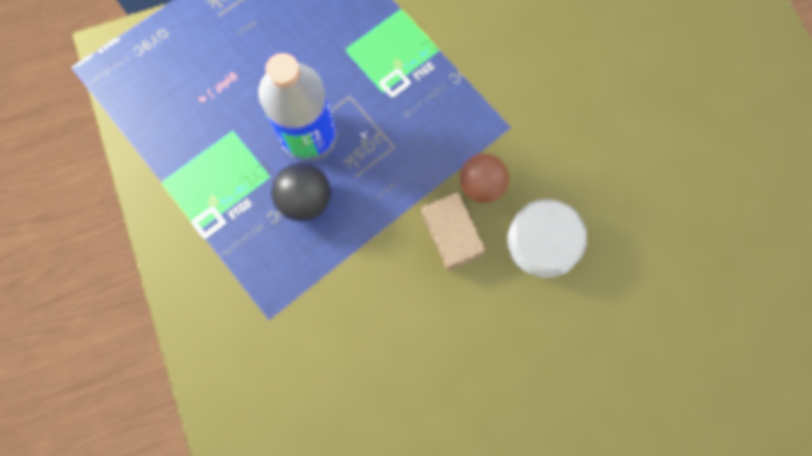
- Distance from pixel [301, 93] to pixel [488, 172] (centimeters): 22.0
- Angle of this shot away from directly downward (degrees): 15
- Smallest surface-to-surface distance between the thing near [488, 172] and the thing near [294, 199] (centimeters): 14.6
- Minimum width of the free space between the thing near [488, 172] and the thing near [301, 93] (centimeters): 15.5
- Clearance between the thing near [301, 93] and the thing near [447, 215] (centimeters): 13.3
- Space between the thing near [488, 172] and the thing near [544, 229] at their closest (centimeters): 2.7
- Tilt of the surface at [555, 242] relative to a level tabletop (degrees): 0
